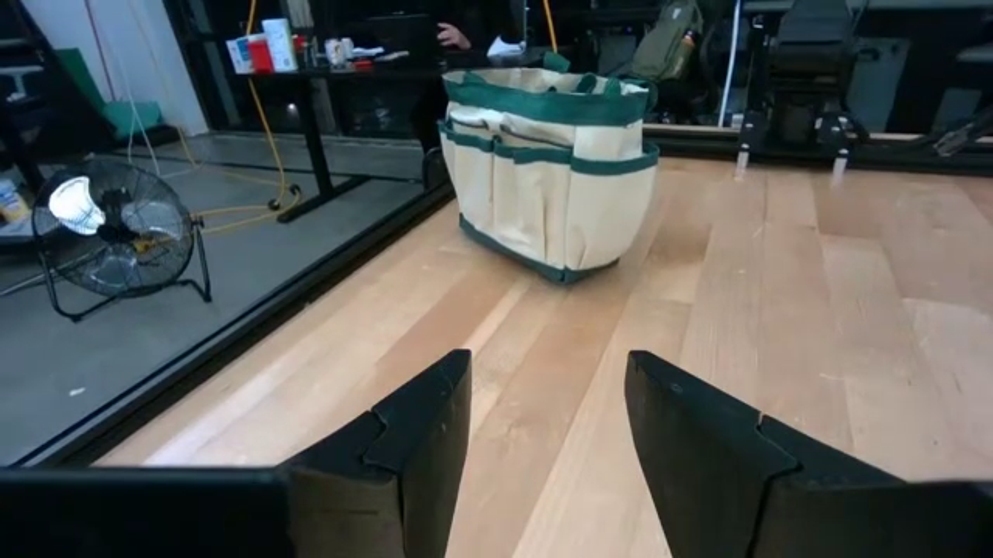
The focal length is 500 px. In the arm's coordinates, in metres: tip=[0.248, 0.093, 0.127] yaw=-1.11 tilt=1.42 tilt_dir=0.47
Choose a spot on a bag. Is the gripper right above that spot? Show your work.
Bag: pixel (550, 161)
Spot straight below the gripper: below the picture
Offset right in the picture: about 0.022 m
Offset up in the picture: about 0.264 m
Picture right, in the arm's axes = (cos(yaw), sin(yaw)) = (cos(-1.11), sin(-1.11)) = (0.445, -0.896)
Picture up, in the arm's axes = (-sin(yaw), cos(yaw)) = (0.896, 0.445)
Move = offset right * picture right + offset up * picture up = 0.022 * (0.445, -0.896) + 0.264 * (0.896, 0.445) = (0.246, 0.098) m
New position = tip + move = (0.248, 0.093) + (0.246, 0.098) = (0.494, 0.191) m
Distance to move = sqrt(0.246^2 + 0.098^2) = 0.265 m
Lined up (within 0.02 m)? 0.265 >= 0.02, so no
